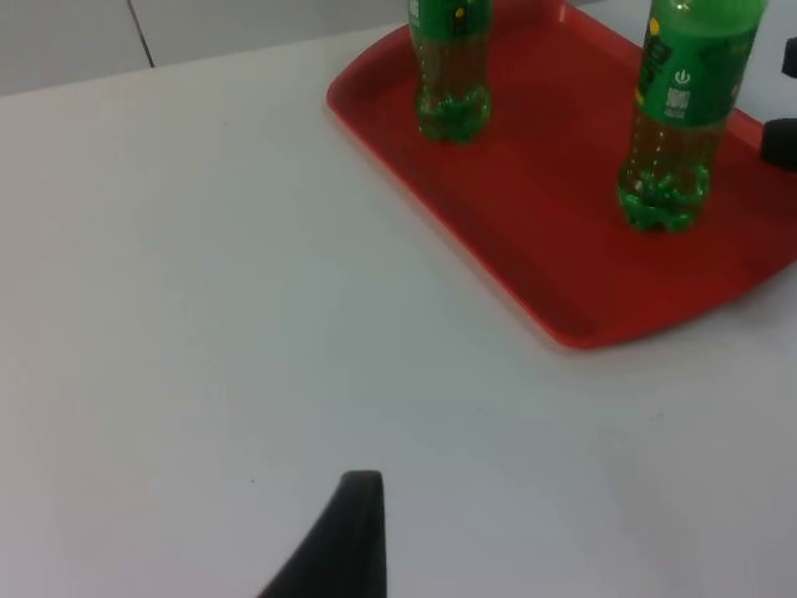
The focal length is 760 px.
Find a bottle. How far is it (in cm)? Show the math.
Position in the image: (699, 40)
Edge pixels: (636, 99), (726, 119)
Apparent size = √((726 − 636)² + (119 − 99)²) = 92 px
Actual size ≈ 5.5 cm
Depth = focal length × actual size / apparent size = 760 × 5.5 / 92 = 45.4 cm
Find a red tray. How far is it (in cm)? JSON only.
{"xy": [524, 193], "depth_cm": 57.3}
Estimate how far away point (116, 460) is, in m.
0.452
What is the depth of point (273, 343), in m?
0.501
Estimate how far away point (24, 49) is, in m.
0.668
